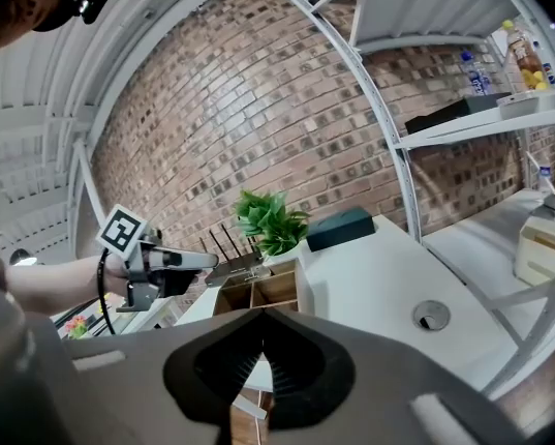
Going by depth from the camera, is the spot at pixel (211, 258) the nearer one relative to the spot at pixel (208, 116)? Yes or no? yes
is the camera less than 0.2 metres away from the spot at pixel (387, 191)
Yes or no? no
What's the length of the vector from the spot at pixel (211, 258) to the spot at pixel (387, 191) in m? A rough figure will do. 0.67
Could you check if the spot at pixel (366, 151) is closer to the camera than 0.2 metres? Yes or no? no
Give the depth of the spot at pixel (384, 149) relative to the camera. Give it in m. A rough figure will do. 0.52
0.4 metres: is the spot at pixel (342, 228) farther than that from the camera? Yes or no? yes
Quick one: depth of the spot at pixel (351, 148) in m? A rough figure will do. 0.56
